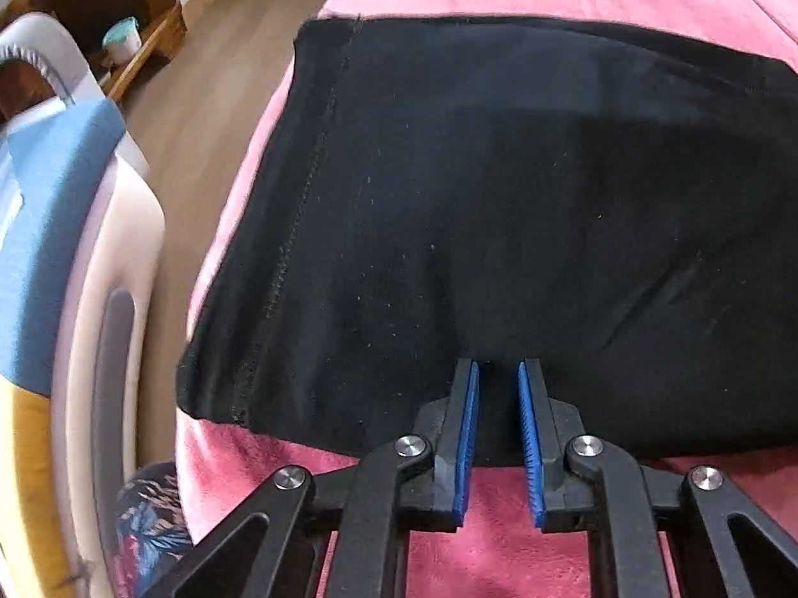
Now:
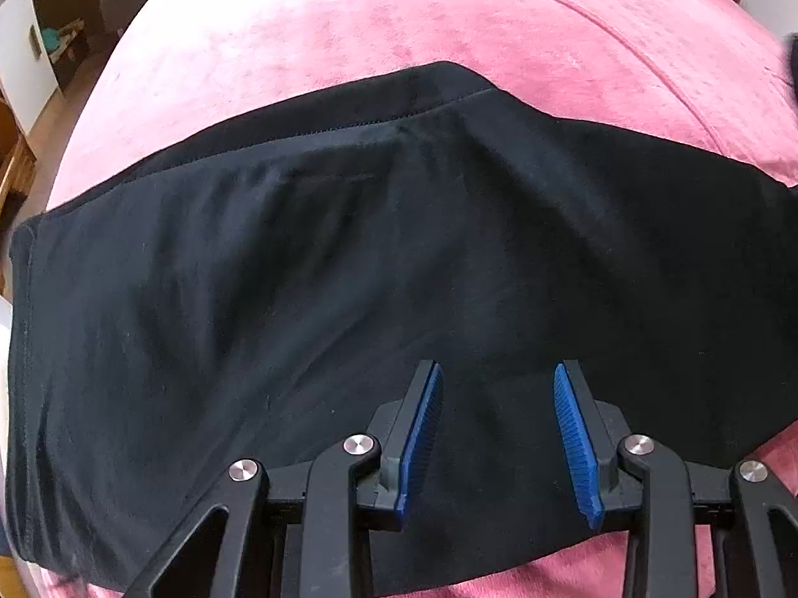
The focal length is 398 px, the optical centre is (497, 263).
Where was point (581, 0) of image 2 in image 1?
out of view
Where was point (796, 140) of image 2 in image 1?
out of view
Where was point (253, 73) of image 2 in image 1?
out of view
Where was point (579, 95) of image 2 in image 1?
out of view
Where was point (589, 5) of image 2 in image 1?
out of view
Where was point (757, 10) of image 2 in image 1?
out of view
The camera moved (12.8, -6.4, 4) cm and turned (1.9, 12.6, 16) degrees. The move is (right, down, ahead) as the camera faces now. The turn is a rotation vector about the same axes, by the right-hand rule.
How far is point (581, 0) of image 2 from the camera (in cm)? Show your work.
Match in image 1: out of view, so can't triangulate
Depth ≈ 41.0 cm
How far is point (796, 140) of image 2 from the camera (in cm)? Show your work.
Match in image 1: out of view, so can't triangulate
Depth ≈ 41.7 cm
